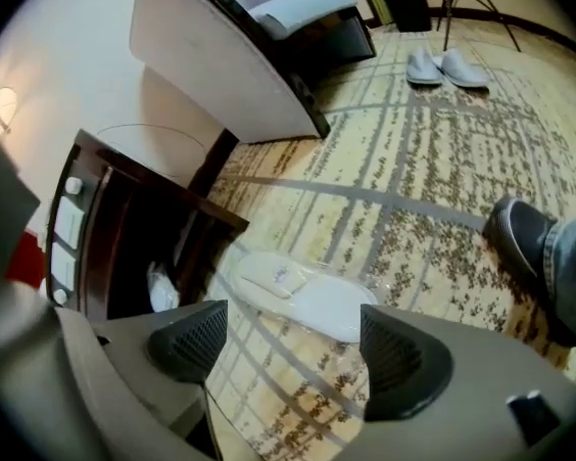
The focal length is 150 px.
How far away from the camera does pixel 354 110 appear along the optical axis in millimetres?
370

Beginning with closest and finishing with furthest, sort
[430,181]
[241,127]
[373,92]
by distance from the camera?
1. [430,181]
2. [373,92]
3. [241,127]

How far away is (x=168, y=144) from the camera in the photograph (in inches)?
23.46

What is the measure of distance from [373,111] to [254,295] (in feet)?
1.802

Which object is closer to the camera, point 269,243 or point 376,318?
point 376,318

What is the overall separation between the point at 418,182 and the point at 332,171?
0.187 meters

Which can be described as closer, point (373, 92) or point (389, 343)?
point (389, 343)

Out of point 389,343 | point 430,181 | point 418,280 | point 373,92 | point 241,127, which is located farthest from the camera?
point 241,127

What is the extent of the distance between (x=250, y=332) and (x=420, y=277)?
0.362 m

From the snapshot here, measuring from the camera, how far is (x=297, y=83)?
27.5 centimetres

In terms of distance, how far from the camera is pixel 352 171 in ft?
1.019

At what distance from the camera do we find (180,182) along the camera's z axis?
70.4 centimetres

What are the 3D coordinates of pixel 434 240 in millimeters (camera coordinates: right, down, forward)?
(223, 17, 180)

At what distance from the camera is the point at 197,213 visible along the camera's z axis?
1.448ft

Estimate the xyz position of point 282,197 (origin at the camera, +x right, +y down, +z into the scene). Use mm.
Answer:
(-16, -89, 415)

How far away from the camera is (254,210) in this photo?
0.472 m

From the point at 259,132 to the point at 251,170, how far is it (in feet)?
0.499

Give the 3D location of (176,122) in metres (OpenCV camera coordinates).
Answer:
(-0.563, -0.535, 0.578)

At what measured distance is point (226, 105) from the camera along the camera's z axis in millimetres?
440

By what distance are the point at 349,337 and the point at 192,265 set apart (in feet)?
1.332

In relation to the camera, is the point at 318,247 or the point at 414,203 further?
the point at 318,247

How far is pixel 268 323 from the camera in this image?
1.007 feet

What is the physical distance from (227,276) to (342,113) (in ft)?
2.017
